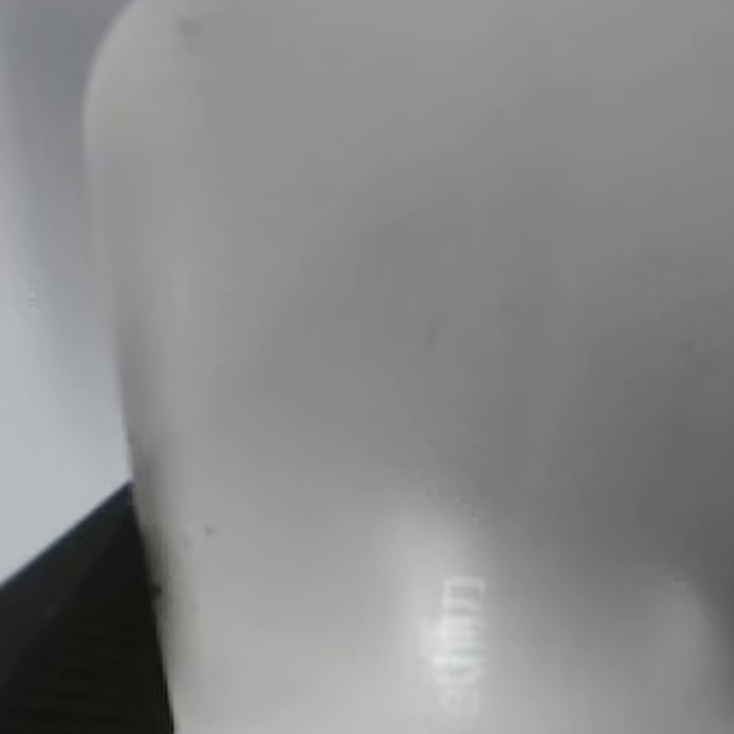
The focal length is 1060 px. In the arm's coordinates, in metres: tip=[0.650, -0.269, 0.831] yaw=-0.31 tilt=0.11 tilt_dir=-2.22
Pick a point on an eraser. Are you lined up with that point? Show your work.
Eraser: at (454, 394)
Going straight down, the gripper lands at: (481, 533)
Error right in the image ~ -0.002 m
Error up in the image ~ 0.029 m
Image right, in the arm's axes = (cos(yaw), sin(yaw)) = (cos(-0.31), sin(-0.31)) = (0.952, -0.305)
Image up, in the arm's axes = (-sin(yaw), cos(yaw)) = (0.305, 0.952)
Move = error right * image right + error up * image up = -0.002 * (0.952, -0.305) + 0.029 * (0.305, 0.952) = (0.007, 0.028) m
Goal = tip + move = (0.650, -0.269) + (0.007, 0.028) = (0.657, -0.241) m
Distance to move = sqrt(0.007**2 + 0.028**2) = 0.029 m
Lined up (within 0.02 m)? 0.029 >= 0.02, so no
